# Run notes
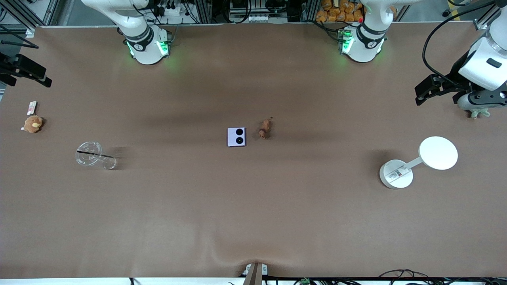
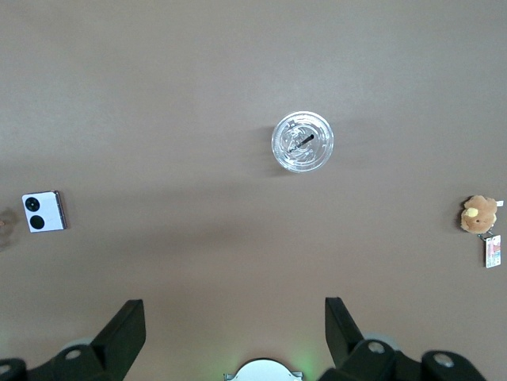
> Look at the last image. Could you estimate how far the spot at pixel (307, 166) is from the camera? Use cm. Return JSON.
{"value_cm": 49.2}
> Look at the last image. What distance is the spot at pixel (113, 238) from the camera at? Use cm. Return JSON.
{"value_cm": 67.5}
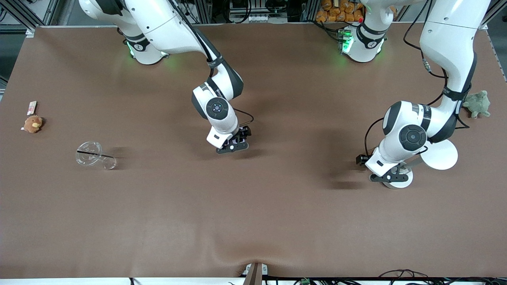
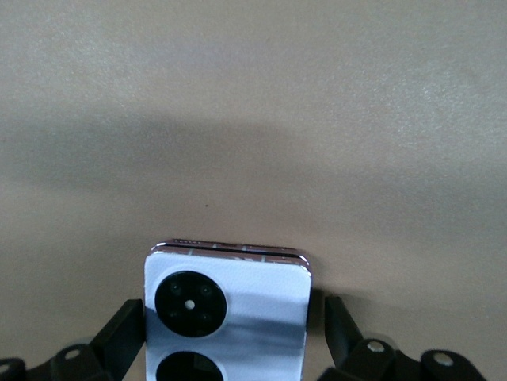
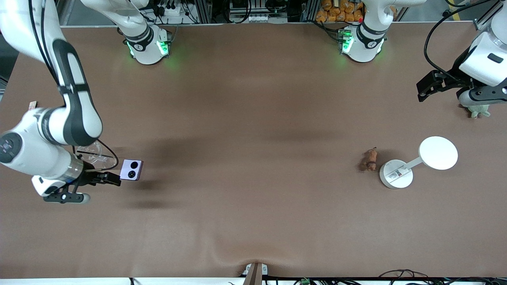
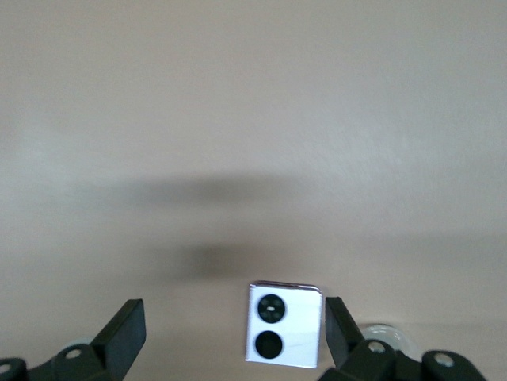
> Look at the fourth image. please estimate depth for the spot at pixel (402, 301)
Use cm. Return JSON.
{"value_cm": 13.9}
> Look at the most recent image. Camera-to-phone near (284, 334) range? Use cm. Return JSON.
{"value_cm": 31.8}
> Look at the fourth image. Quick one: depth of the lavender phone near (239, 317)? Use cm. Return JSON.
{"value_cm": 12.8}
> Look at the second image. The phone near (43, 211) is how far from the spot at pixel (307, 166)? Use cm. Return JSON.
{"value_cm": 56.5}
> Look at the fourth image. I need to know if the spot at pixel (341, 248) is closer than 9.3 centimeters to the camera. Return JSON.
{"value": false}
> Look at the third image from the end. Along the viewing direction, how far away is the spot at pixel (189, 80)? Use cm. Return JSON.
{"value_cm": 12.8}
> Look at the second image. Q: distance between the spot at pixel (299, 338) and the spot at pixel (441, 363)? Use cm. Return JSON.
{"value_cm": 67.8}
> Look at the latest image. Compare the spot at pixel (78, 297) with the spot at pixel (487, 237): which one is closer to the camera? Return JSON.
{"value": "spot at pixel (487, 237)"}
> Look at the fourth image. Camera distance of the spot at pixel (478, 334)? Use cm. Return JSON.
{"value_cm": 13.9}
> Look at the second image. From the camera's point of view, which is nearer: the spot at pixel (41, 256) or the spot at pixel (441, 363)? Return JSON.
{"value": "spot at pixel (441, 363)"}
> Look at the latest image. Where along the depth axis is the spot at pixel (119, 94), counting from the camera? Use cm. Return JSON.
{"value_cm": 32.8}
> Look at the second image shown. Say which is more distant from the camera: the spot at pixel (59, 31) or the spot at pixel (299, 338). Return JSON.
{"value": "spot at pixel (299, 338)"}
